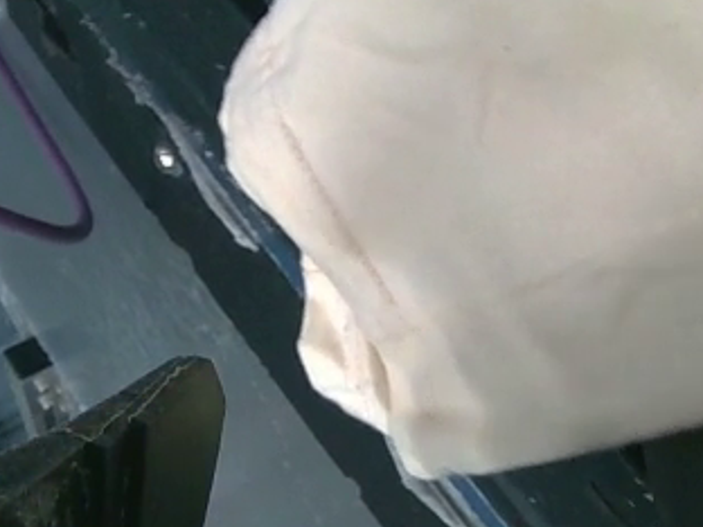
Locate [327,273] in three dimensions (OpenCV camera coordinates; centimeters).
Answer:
(-0.4, 0.2, 18.3)

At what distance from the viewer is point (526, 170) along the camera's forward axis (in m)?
0.13

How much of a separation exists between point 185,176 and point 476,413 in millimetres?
161

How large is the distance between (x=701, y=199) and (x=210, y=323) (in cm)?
25.5

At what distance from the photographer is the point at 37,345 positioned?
72.9 centimetres

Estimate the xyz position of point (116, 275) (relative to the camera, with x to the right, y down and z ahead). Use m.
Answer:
(-0.108, 0.006, 0.427)

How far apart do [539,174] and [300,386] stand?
0.571 ft

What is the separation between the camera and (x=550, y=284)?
0.13 m

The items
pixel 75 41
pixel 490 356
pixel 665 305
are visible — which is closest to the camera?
pixel 665 305

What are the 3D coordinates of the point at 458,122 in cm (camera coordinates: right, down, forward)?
(1.7, -2.2, 13.5)

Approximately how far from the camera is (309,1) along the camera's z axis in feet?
0.52

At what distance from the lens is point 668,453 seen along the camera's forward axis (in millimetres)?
124

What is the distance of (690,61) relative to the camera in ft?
0.32

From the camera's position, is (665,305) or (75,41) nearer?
(665,305)

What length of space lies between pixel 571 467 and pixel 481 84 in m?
0.09

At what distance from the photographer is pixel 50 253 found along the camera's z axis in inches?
21.13

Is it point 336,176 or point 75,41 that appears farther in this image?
point 75,41

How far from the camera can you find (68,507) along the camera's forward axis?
3.81 inches

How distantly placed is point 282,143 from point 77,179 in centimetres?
25.3

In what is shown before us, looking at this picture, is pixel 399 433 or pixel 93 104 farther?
pixel 93 104

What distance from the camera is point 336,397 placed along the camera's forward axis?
20.2 centimetres

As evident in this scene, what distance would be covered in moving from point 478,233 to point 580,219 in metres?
0.02

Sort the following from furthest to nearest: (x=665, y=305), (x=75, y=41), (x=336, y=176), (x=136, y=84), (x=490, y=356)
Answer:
(x=75, y=41) → (x=136, y=84) → (x=336, y=176) → (x=490, y=356) → (x=665, y=305)
